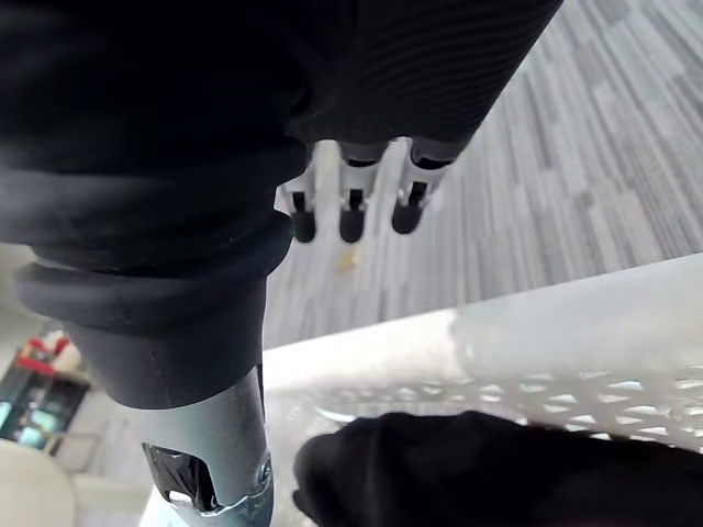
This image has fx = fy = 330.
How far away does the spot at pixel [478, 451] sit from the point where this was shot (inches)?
About 4.7 inches
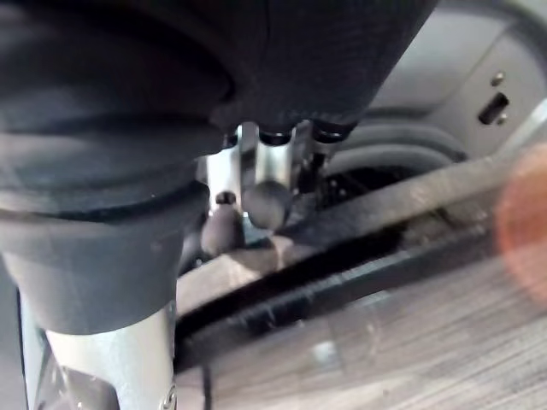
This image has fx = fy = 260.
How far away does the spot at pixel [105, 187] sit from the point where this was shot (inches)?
About 2.0 inches
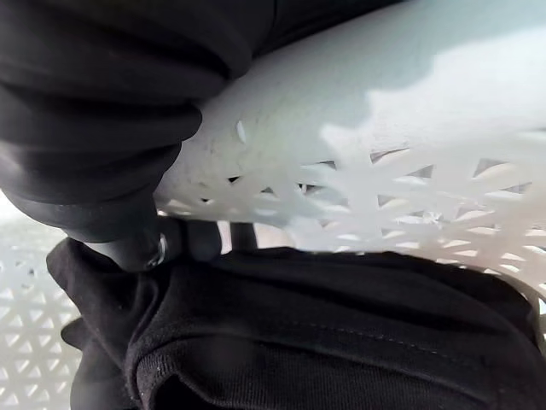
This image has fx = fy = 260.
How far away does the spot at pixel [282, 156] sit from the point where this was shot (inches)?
About 2.6 inches
